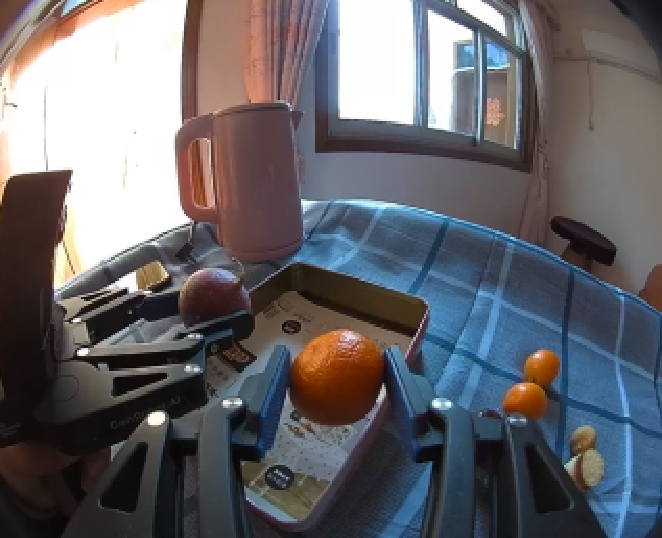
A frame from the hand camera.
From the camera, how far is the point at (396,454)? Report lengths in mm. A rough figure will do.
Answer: 142 millimeters
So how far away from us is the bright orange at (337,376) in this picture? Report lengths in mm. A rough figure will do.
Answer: 97 millimeters
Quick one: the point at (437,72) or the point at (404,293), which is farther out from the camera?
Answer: the point at (437,72)
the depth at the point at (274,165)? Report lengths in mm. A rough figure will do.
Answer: 346 millimeters
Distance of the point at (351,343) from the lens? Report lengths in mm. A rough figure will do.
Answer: 108 millimeters
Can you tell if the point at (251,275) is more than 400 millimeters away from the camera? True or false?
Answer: false
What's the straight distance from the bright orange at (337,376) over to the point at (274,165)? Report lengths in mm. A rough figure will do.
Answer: 323 millimeters
